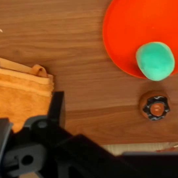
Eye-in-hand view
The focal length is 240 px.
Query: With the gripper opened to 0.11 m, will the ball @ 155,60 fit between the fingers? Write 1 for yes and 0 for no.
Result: 1
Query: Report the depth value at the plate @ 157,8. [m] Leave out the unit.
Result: 0.430
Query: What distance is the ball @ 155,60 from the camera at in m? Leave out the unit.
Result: 0.402
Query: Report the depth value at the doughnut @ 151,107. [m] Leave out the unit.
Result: 0.477
